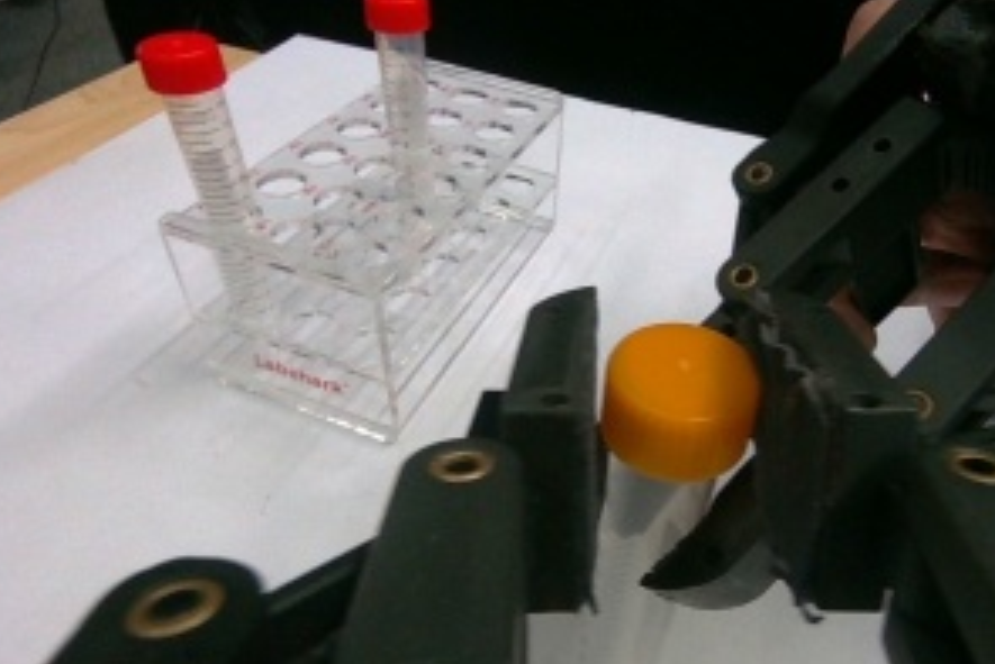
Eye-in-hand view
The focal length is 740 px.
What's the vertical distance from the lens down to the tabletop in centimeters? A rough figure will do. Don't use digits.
twenty-two centimetres
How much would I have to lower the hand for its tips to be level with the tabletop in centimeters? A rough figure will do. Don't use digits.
fourteen centimetres
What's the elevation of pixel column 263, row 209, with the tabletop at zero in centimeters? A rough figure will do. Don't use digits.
seven centimetres
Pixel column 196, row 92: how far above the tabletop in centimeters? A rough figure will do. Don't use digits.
twelve centimetres
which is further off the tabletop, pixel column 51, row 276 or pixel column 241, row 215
pixel column 241, row 215
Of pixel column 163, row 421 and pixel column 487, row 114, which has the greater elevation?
pixel column 487, row 114
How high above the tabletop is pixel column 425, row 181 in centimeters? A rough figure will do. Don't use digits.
seven centimetres
